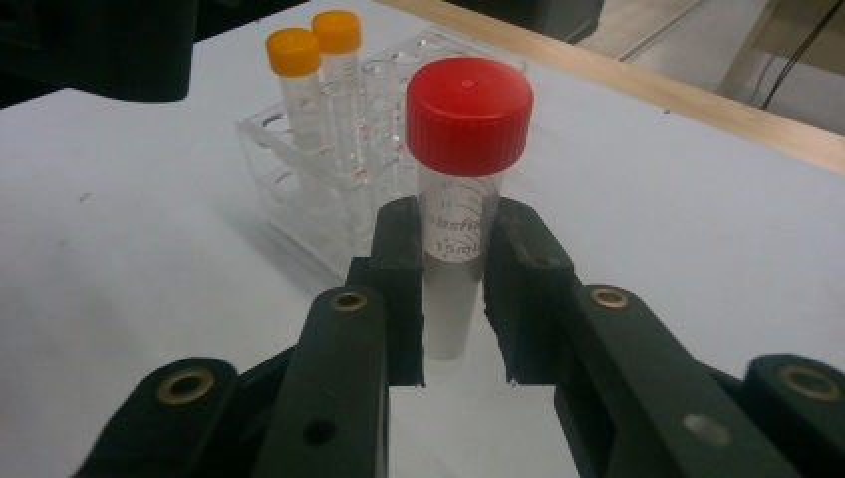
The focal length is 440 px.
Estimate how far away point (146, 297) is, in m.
0.23
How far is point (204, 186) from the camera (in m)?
0.29
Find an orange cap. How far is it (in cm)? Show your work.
Position in the image: (291, 44)
Opposite edges: (269, 56), (318, 48)
Span in pixels = sqrt((318 - 269)^2 + (56 - 48)^2) = 50 px
Physical span ≈ 1.9 cm
Depth = focal length * physical span / span in pixels = 440 * 1.9 / 50 = 16.7 cm
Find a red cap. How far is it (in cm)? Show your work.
Position in the image: (471, 94)
Opposite edges: (407, 117), (529, 117)
Span in pixels = 529 - 407 = 122 px
Physical span ≈ 1.7 cm
Depth = focal length * physical span / span in pixels = 440 * 1.7 / 122 = 6.1 cm
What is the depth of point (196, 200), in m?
0.28
